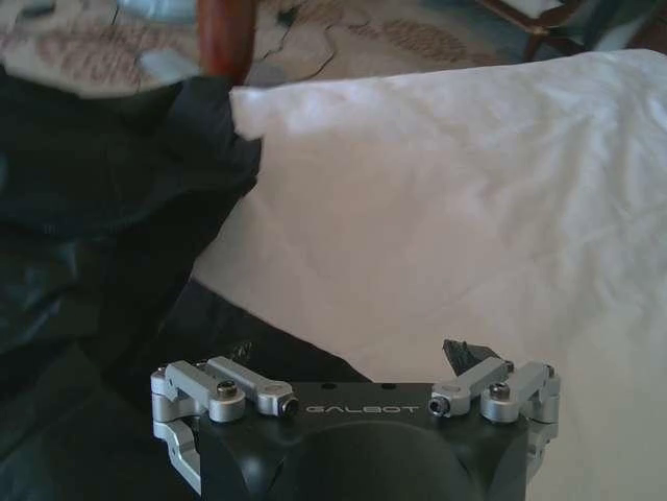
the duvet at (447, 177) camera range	51cm.
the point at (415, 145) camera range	54cm.
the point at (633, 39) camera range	230cm.
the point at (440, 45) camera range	256cm.
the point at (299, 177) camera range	46cm.
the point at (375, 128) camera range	55cm.
